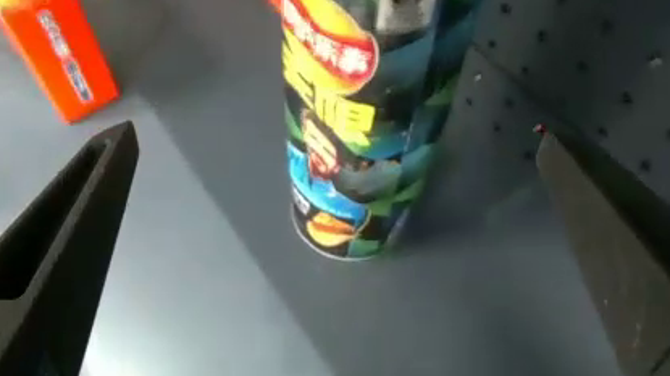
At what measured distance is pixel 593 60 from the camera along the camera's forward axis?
0.263 meters

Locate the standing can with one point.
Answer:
(372, 62)

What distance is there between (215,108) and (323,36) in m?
0.209

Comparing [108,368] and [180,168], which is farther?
[180,168]

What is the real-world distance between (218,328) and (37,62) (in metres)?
0.186

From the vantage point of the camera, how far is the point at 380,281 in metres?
0.303

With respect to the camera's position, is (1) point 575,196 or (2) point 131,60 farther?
(2) point 131,60

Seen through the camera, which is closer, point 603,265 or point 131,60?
point 603,265

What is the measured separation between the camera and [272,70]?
14.99 inches

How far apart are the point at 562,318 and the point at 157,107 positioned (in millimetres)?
285

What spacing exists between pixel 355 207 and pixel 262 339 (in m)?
0.096

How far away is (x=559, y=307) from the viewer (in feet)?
0.981

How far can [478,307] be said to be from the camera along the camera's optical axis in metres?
0.298

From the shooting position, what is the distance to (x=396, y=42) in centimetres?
15.9

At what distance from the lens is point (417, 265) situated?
30.9 centimetres

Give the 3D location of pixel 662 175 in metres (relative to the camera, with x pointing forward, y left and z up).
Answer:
(0.271, -0.163, 0.007)

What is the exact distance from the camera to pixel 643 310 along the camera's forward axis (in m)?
0.088

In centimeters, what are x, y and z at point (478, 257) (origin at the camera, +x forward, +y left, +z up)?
(31.2, -8.3, -4.0)
